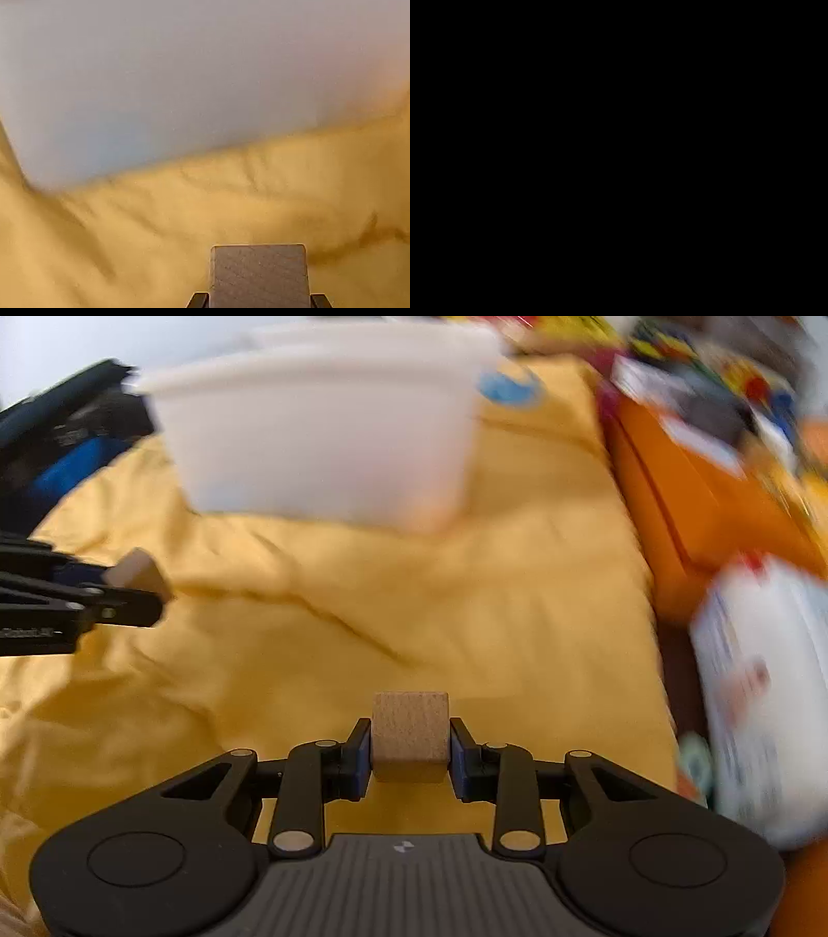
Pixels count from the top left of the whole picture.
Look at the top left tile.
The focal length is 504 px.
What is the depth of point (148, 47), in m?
0.206
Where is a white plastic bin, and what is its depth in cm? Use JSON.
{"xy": [191, 11], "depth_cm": 19.9}
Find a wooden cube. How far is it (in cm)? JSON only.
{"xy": [257, 302], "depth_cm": 12.5}
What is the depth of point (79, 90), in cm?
21.0
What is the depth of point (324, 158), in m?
0.274
